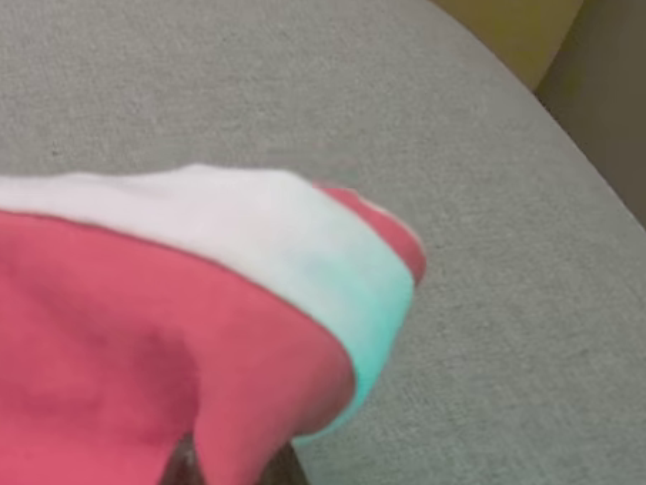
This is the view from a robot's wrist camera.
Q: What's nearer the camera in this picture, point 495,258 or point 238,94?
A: That's point 495,258.
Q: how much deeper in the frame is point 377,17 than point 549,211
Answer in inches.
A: I'd say 3.2 inches.
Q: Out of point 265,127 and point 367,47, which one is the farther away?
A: That would be point 367,47.
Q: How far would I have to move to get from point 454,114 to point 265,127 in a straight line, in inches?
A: My estimate is 3.1 inches.
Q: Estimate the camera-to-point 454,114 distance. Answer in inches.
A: Roughly 11.8 inches from the viewpoint.
